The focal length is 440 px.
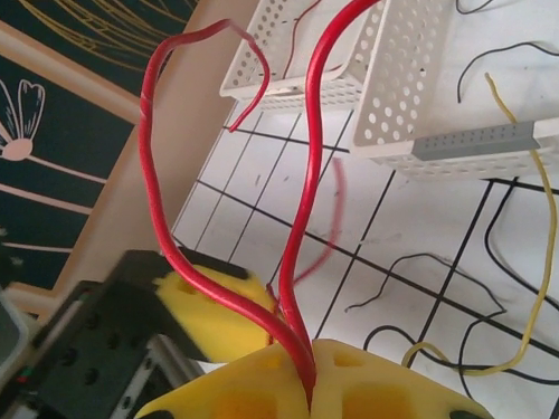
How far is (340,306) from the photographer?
0.404m

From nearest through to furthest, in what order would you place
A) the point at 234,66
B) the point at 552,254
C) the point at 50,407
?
the point at 50,407
the point at 552,254
the point at 234,66

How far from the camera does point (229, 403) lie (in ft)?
0.236

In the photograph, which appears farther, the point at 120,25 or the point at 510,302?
the point at 120,25

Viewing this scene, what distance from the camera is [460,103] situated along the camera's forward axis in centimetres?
38.1

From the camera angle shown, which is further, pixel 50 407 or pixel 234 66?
pixel 234 66

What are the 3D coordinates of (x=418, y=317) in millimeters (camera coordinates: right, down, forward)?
(108, 84, 339)

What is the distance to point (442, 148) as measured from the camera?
0.912ft

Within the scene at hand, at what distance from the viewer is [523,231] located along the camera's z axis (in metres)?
0.300

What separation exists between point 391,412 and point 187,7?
0.803 meters

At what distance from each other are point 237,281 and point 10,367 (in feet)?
0.295

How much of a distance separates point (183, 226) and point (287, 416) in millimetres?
674

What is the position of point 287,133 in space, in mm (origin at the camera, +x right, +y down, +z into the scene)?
(12, -101, 585)

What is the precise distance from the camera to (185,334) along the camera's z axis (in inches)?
8.20

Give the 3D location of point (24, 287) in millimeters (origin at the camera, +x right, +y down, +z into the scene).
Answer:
(-405, 124, 719)

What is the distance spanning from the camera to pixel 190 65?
0.775 meters

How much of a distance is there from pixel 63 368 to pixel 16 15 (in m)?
0.645

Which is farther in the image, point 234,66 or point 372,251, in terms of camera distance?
point 234,66

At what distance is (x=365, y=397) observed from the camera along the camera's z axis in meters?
0.071

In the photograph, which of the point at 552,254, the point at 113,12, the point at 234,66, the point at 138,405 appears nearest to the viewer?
the point at 138,405

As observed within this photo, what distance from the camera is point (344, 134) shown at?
0.493m

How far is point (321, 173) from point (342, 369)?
1.409ft

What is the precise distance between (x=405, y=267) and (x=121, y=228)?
0.560 m
